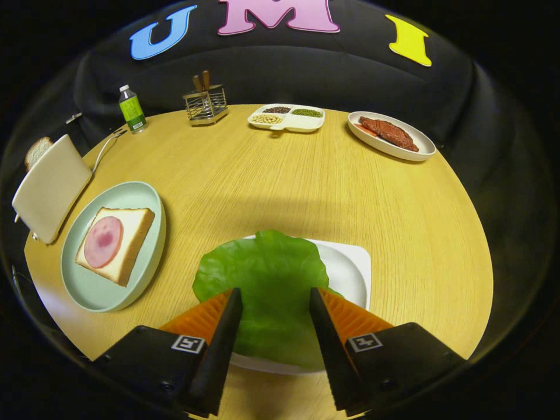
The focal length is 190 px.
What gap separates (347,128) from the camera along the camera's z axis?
0.379m

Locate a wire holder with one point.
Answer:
[206, 104]

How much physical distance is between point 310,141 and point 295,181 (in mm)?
133

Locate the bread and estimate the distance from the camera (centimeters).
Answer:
(133, 236), 17.0 centimeters

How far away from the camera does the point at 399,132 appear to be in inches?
12.33

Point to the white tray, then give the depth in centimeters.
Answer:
(349,266), 16.4 centimeters

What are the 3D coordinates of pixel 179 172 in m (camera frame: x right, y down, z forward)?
(-0.163, -0.071, 0.277)

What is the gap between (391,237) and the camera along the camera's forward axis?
0.632 ft

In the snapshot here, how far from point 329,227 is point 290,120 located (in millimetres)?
288

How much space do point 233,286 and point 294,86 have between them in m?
0.604

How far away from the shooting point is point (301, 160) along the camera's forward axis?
0.290 m

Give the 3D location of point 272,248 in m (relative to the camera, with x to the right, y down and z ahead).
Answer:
(-0.007, 0.036, 0.155)

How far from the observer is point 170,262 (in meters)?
0.174

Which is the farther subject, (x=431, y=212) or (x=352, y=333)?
(x=431, y=212)

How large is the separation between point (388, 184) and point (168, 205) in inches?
12.47

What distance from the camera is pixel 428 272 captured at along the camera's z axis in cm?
15.7

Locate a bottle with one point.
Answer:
(132, 109)

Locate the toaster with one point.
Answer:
(50,186)

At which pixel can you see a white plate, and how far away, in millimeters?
(413, 152), 259 millimeters

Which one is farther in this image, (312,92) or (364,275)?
(312,92)

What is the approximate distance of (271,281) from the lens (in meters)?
0.140

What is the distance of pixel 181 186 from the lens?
25.4 centimetres

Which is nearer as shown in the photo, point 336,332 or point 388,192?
point 336,332
